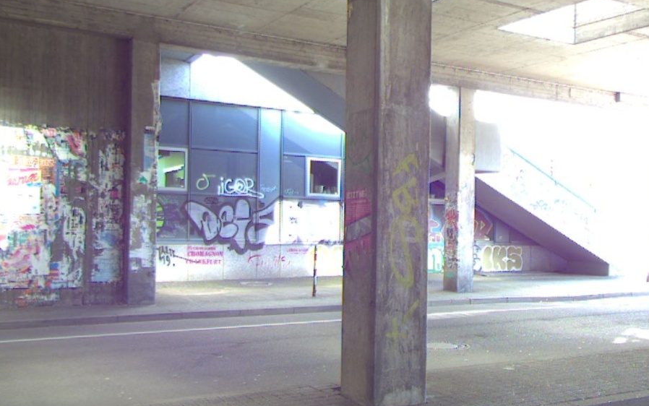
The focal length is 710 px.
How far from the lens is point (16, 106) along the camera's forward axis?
11.9m

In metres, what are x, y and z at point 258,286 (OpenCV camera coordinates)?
(-1.37, 1.69, 15.10)

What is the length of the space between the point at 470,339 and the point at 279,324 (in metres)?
2.90

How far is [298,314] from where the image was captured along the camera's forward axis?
37.6ft

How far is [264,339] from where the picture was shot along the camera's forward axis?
29.4 ft

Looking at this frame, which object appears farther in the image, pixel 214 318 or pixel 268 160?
pixel 268 160

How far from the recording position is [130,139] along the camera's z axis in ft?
41.0

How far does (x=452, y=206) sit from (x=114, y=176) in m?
7.26

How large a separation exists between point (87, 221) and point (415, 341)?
6462mm

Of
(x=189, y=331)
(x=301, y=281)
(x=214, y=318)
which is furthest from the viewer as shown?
(x=301, y=281)

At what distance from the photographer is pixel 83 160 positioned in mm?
12381

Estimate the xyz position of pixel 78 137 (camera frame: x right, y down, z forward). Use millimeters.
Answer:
(-4105, -1051, 12316)

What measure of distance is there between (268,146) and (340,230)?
12.3 metres

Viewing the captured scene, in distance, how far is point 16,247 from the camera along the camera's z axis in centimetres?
1187

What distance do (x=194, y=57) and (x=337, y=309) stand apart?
40.3 feet

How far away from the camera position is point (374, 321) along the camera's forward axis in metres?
5.24

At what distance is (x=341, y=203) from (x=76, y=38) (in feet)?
27.6

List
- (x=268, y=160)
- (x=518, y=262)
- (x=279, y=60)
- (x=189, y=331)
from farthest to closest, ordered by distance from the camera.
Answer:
(x=518, y=262)
(x=268, y=160)
(x=279, y=60)
(x=189, y=331)

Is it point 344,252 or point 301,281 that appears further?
point 301,281

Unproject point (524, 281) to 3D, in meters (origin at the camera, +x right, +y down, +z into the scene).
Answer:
(4.91, 1.85, 17.12)

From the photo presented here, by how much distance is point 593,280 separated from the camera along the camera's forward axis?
17.5 metres

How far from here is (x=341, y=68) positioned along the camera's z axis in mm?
5591

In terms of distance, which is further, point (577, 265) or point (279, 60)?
point (577, 265)
